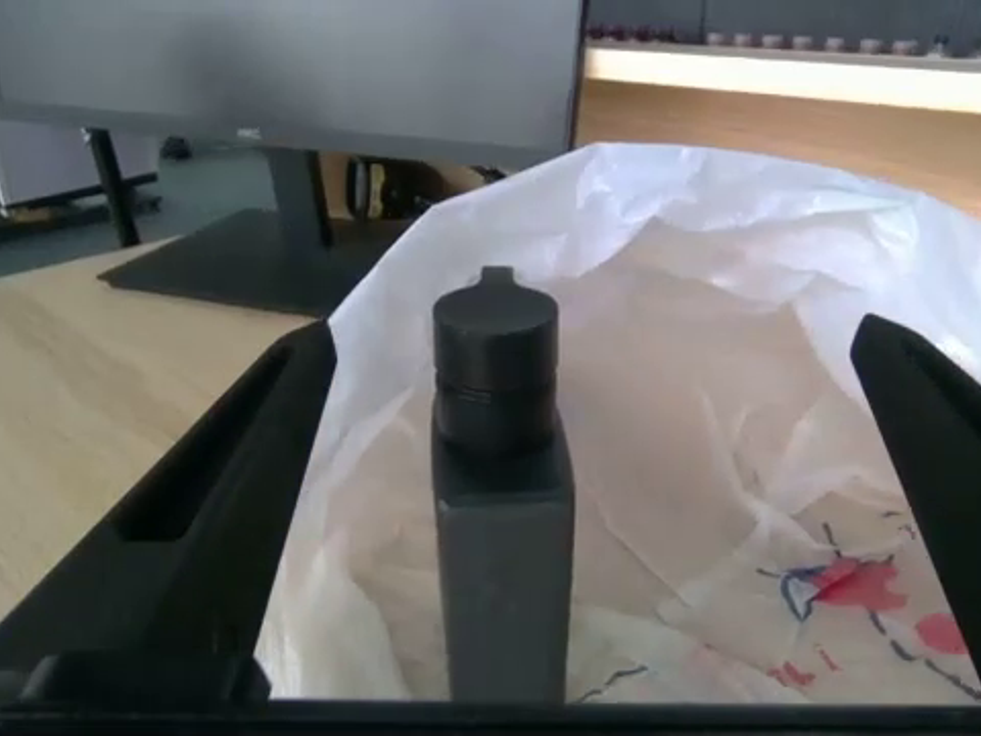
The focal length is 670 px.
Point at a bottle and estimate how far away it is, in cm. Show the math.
Pixel: (499, 452)
Edge pixels: (434, 486), (573, 486)
Size in pixels = 573 - 434 = 139 px
Physical size ≈ 3.3 cm
Distance = focal length * physical size / size in pixels = 670 * 3.3 / 139 = 15.9 cm
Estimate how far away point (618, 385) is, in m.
0.300
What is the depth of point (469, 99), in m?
0.445
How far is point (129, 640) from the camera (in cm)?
6.2
